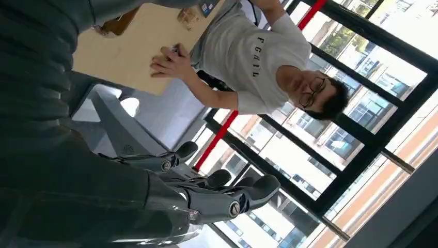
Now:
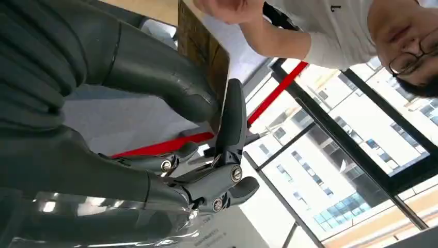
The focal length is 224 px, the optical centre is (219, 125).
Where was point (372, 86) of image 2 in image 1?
[287, 128]
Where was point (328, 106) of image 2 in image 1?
[257, 149]
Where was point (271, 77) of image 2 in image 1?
[206, 128]
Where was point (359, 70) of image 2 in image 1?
[275, 116]
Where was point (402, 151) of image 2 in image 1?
[320, 180]
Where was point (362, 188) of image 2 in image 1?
[298, 221]
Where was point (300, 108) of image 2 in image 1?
[234, 153]
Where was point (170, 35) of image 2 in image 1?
[117, 97]
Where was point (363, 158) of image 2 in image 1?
[293, 190]
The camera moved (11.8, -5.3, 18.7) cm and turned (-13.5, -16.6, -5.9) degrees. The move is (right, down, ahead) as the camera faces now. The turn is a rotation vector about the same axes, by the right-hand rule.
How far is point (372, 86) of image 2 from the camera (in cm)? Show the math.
Same point in image 1: (287, 128)
Lens distortion: small
Corrected for the turn = (287, 128) rotated by (13.5, 16.6, 5.9) degrees = (372, 83)
Parallax in y = 83 - 86 = -3 px, too small to triangulate
Estimated depth ≈ 281.8 cm
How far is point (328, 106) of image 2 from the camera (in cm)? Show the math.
Same point in image 1: (257, 149)
Lens distortion: small
Corrected for the turn = (257, 149) rotated by (13.5, 16.6, 5.9) degrees = (329, 103)
Parallax in y = 103 - 106 = -3 px, too small to triangulate
Estimated depth ≈ 316.7 cm
